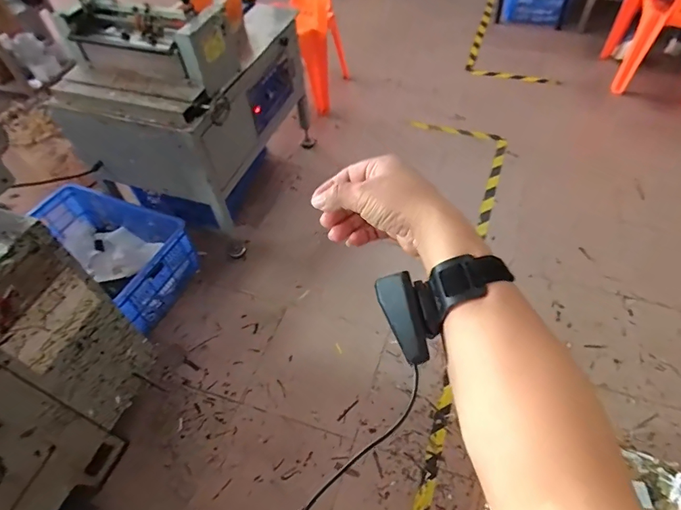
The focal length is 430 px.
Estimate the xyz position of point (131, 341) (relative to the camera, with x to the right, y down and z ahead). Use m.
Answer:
(-0.597, 0.249, 1.263)

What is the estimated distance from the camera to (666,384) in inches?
52.08

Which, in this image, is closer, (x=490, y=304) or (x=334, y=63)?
(x=490, y=304)

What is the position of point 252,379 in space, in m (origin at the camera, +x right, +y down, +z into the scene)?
(-0.287, 0.410, 1.423)

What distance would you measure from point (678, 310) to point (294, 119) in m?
1.780

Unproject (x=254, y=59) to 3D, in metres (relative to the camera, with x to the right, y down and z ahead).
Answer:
(-0.293, -0.676, 1.525)

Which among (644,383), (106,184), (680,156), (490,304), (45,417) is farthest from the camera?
(680,156)

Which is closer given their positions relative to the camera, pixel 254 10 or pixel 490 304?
pixel 490 304

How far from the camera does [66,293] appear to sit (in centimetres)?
102.8

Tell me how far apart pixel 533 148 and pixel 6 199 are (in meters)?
2.362

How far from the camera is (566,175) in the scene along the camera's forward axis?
1908 millimetres

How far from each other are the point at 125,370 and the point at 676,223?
82.79 inches

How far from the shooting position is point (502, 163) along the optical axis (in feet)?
6.367

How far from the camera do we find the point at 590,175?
190.6 centimetres

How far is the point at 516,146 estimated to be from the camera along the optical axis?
2.004 metres

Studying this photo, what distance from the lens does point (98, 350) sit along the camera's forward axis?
1156mm

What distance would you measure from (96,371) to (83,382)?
0.136ft

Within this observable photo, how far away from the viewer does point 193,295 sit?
64.74 inches

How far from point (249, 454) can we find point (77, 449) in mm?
452

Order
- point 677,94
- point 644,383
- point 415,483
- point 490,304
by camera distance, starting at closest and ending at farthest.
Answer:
point 490,304, point 415,483, point 644,383, point 677,94

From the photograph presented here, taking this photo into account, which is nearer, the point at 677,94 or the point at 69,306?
the point at 69,306

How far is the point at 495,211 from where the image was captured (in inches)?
70.38

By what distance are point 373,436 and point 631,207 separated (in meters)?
1.449
